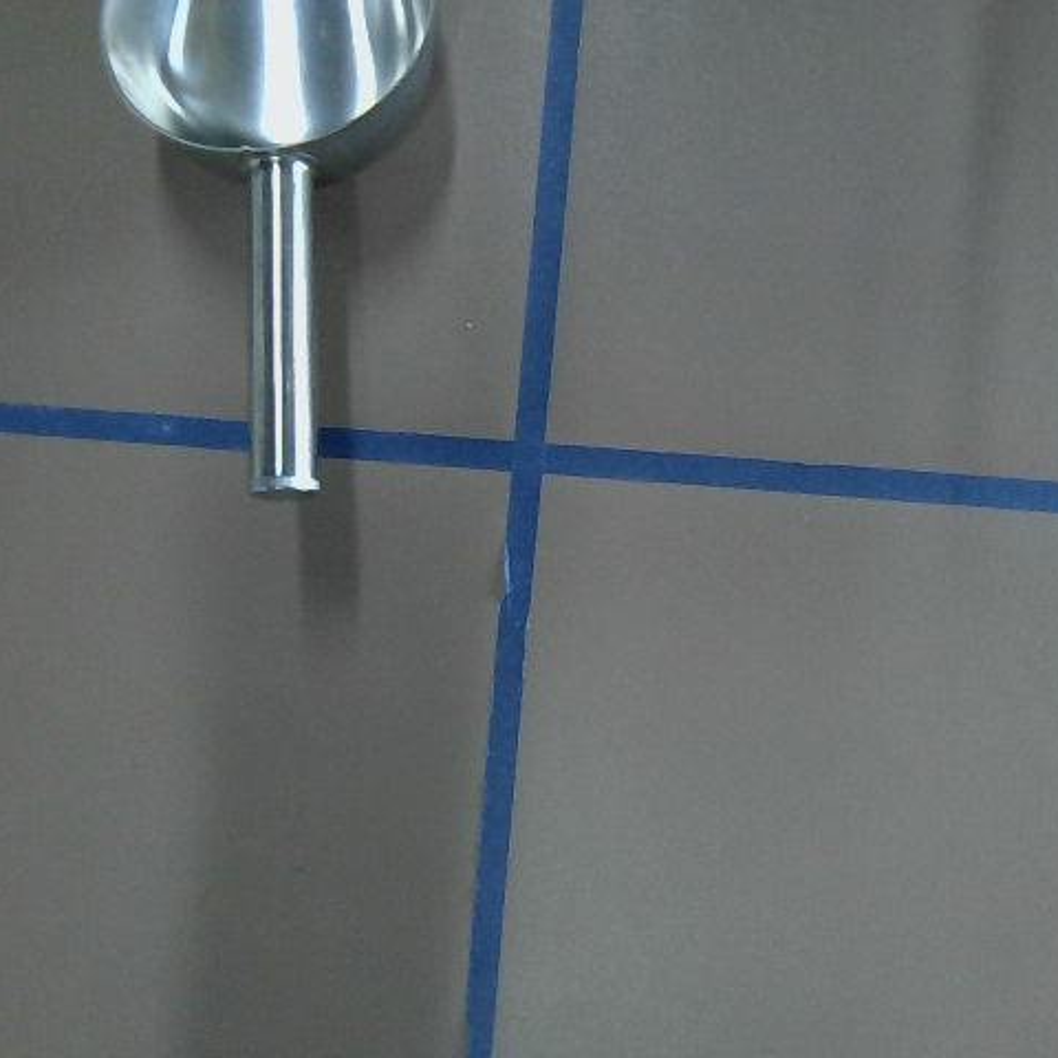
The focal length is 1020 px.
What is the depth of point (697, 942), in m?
0.33
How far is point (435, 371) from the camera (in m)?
0.33
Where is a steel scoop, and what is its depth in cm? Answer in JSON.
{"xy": [287, 93], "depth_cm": 30.5}
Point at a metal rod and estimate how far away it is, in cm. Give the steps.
Pixel: (281, 181)
Edge pixels: (285, 157), (285, 492)
Size in pixels = 492 - 157 = 335 px
Physical size ≈ 9.6 cm
Distance = focal length * physical size / size in pixels = 1020 * 9.6 / 335 = 29.2 cm
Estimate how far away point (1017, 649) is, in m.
0.32
